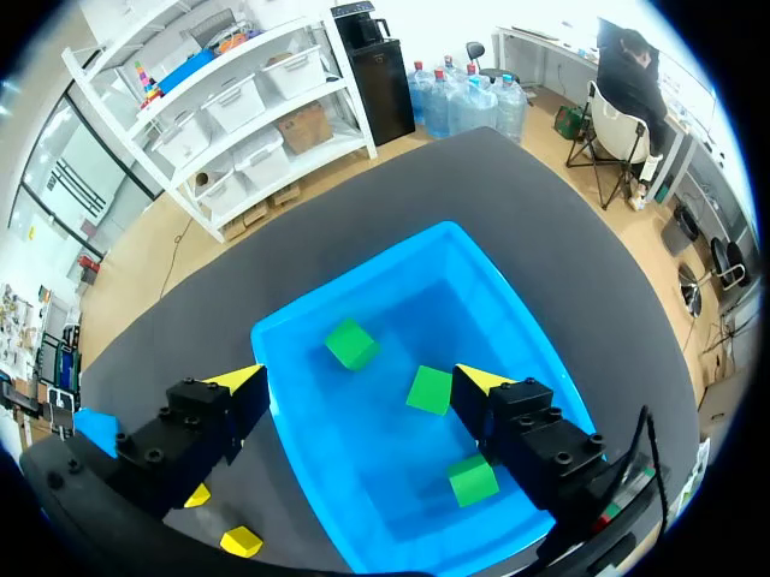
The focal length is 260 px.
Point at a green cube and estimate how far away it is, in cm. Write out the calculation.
Pixel: (349, 343)
Opposite edges: (338, 359), (365, 332)
Size in the image = √((365 − 338)² + (359 − 332)²) = 38 px
Actual size ≈ 2.9 cm
Distance = focal length × actual size / size in the image = 260 × 2.9 / 38 = 19.8 cm
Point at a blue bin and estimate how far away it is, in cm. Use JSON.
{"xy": [369, 457], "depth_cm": 16.7}
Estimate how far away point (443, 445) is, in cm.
16.1
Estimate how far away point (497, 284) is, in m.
0.14
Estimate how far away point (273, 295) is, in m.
0.27
